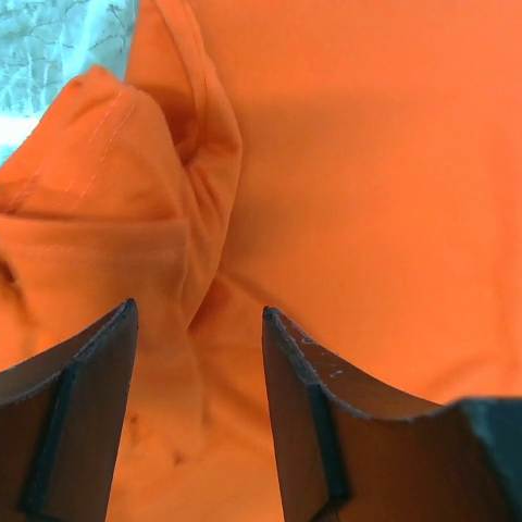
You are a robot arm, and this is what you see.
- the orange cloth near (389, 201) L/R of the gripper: right
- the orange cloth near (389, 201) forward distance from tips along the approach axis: 9.8 centimeters
